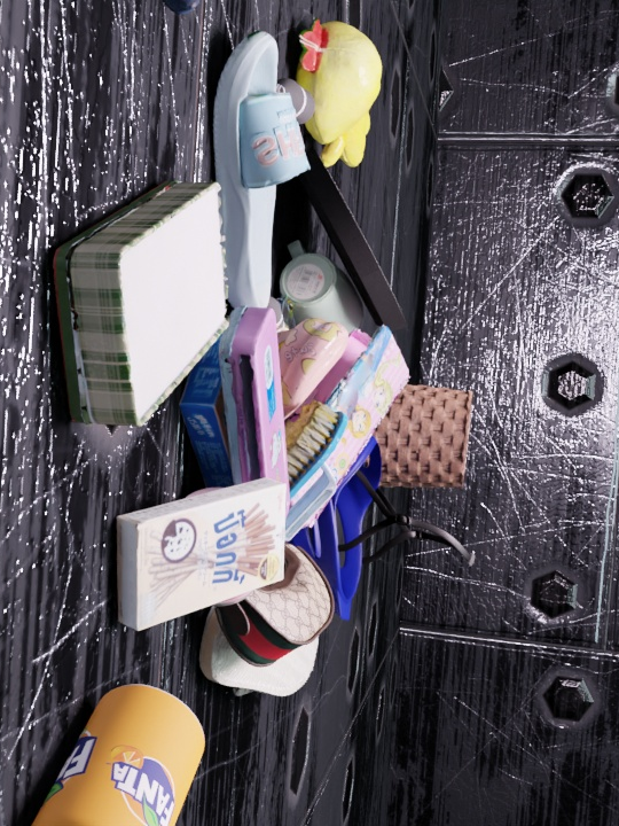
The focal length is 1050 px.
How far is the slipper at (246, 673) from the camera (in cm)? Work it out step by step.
Opposite edges: (200, 645), (310, 676)
Physical size across the line of sight ≈ 11.7 cm
Size in the image = √((310 − 200)² + (676 − 645)²) = 114 px
Depth = focal length × physical size ÷ size in the image = 1050 × 11.7 ÷ 114 = 107.8 cm
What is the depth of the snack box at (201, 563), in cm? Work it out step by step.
Opposite edges: (116, 576), (286, 523)
Physical size across the line of sight ≈ 13.2 cm
Size in the image = √((286 − 116)² + (576 − 523)²) = 178 px
Depth = focal length × physical size ÷ size in the image = 1050 × 13.2 ÷ 178 = 77.9 cm
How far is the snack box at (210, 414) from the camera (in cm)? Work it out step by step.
Opposite edges: (212, 344), (228, 486)
Physical size across the line of sight ≈ 12.5 cm
Size in the image = √((228 − 212)² + (486 − 344)²) = 143 px
Depth = focal length × physical size ÷ size in the image = 1050 × 12.5 ÷ 143 = 91.8 cm
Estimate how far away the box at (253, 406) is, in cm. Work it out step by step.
Opposite edges: (245, 307), (259, 478)
Physical size across the line of sight ≈ 14.3 cm
Size in the image = √((259 − 245)² + (478 − 307)²) = 172 px
Depth = focal length × physical size ÷ size in the image = 1050 × 14.3 ÷ 172 = 87.3 cm
